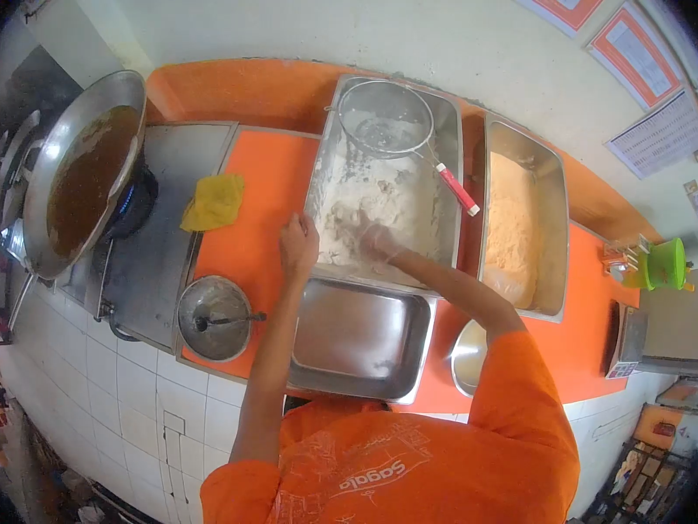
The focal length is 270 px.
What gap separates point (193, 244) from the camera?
62.1 cm

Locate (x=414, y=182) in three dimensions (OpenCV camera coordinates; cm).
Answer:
(18.1, -21.8, 70.1)

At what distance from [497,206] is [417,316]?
410mm

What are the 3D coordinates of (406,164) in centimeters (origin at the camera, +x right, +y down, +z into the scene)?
(16.2, -26.9, 70.0)

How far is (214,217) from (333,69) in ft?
1.680

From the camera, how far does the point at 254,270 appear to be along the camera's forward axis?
62.3 centimetres

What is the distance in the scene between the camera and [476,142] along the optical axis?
2.212 feet

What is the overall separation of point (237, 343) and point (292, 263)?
0.277m

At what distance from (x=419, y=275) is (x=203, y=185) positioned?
58.2 centimetres

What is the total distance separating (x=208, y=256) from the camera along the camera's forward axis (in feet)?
2.035

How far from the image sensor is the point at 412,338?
2.048 feet

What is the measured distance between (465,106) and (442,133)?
0.129 metres

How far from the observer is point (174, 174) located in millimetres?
650

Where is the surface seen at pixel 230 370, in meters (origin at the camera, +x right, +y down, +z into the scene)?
(-0.293, 0.271, 0.582)

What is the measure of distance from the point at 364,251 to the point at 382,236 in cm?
5.3

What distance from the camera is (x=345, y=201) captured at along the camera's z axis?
2.174 feet

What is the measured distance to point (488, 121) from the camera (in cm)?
58.4

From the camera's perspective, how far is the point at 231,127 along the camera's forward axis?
0.670 meters
